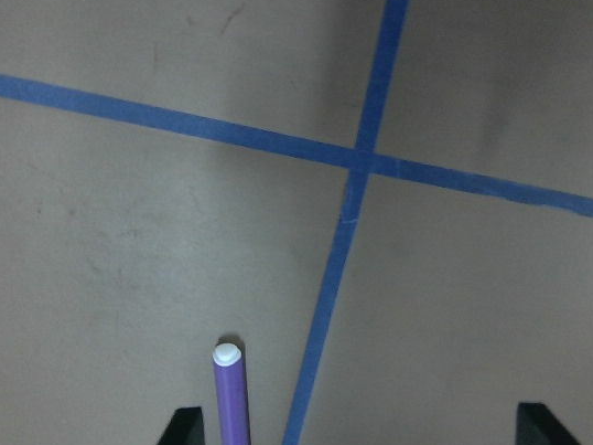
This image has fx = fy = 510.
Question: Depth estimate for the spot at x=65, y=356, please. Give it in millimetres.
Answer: 284mm

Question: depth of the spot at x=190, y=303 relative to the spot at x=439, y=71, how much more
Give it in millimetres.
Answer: 41mm

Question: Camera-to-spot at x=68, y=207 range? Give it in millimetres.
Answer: 252mm

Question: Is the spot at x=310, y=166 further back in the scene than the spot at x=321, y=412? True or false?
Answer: false

